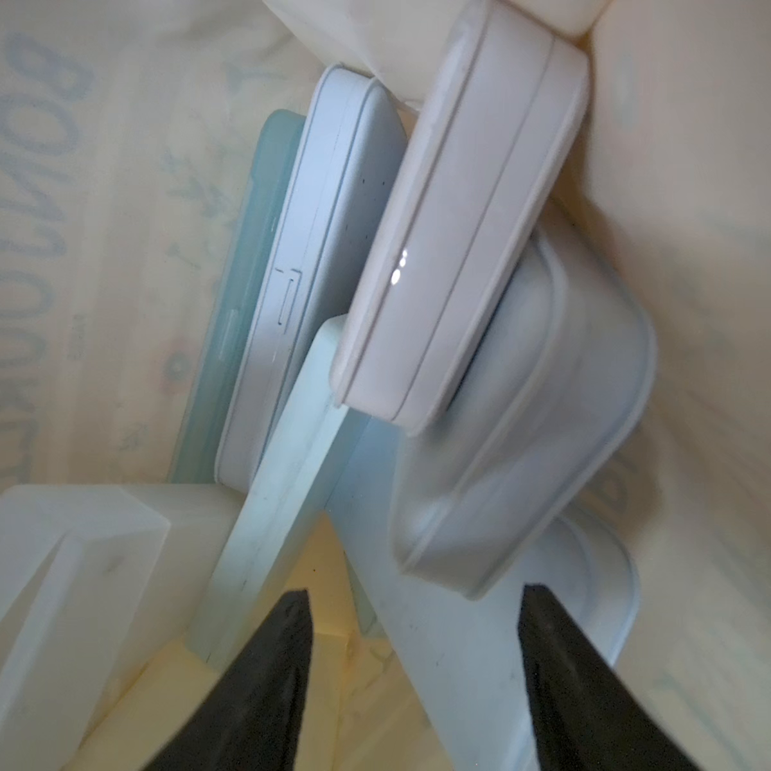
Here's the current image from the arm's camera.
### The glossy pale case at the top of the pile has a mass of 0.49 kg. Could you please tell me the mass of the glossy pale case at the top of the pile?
It is 0.49 kg.

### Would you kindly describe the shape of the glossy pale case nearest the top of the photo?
It is a long, box-like shape with rounded edges and corners.

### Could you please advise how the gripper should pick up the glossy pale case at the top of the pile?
Please grip it gently across its narrow sides and lift it slowly so that the items leaning against it do not shift.

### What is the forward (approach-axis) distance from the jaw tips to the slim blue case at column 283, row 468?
81mm.

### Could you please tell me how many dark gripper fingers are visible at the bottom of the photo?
There are two dark gripper fingers visible.

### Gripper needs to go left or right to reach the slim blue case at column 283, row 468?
Left.

